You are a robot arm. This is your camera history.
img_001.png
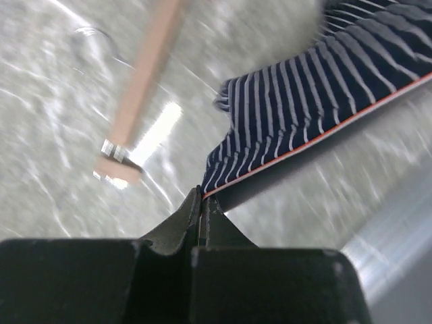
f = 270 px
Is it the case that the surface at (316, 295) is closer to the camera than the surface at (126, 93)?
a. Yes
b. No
a
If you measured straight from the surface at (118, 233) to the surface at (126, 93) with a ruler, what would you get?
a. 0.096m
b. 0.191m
b
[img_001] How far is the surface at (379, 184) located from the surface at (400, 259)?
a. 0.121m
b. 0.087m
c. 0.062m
a
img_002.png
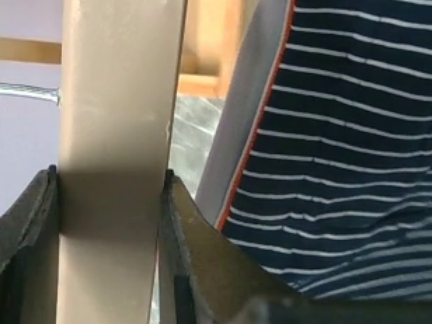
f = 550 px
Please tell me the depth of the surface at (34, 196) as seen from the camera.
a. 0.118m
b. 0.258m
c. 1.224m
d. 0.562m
a
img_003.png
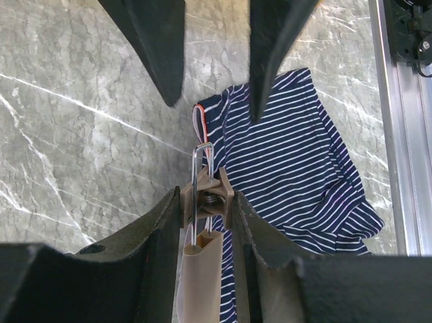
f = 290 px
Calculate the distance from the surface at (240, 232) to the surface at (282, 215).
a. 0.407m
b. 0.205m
b
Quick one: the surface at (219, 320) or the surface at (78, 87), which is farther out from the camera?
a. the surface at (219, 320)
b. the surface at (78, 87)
b
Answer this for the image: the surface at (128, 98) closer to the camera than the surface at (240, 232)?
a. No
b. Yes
a
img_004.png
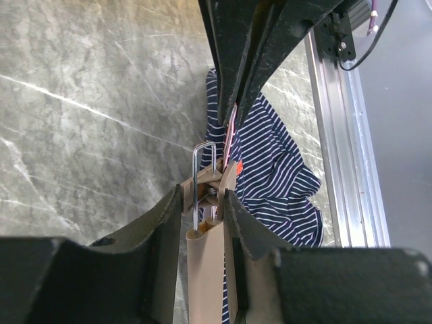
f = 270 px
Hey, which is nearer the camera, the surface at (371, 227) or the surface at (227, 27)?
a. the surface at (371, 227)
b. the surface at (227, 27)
b
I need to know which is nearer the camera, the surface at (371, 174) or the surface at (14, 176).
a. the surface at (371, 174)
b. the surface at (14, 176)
b
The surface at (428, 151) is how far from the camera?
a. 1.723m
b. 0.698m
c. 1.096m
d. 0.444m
d
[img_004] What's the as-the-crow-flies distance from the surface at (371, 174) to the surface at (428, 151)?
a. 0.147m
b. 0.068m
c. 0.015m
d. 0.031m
a
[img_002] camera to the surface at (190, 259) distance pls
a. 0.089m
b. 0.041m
a
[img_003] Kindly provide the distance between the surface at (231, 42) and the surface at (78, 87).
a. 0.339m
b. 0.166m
b
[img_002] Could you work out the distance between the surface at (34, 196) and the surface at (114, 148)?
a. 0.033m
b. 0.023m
b
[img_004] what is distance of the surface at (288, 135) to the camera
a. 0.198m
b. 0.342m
b
